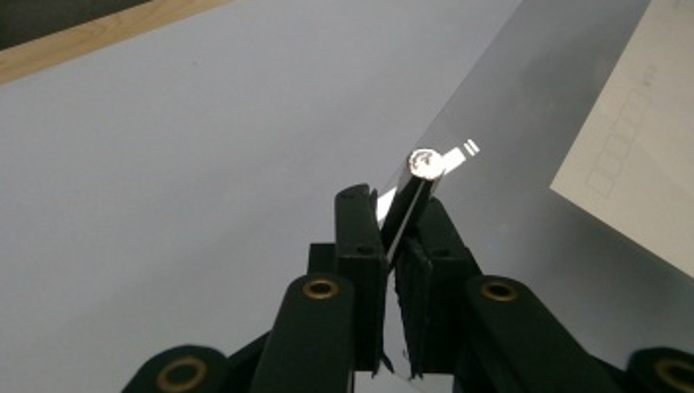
What is the true 3D distance from point (75,34) to point (0,61)? A rough figure will do. Reply in plain English.
Estimated: 0.06 m.

What's the z-distance of point (618,335) from the camera? A rough figure will do. Reply in plain English.
Roughly 0.21 m.

quick q: point (215,154) farther from cam than point (209,56)? True or false?
False.

Give me the range from the camera to point (0,61). A rough figure will do. Reply in plain English.
Approximately 0.33 m.

What depth does the camera see point (313,65) at? A rough figure will do. Reply in plain English.
Its depth is about 0.31 m.

How far are point (209,56) and point (313,65) from each other? A rough figure will do. Reply in plain English.
0.08 m or so.

What's nearer the camera in this picture, point (75,34) or point (229,209)? Reply in plain English.
Closer: point (229,209)

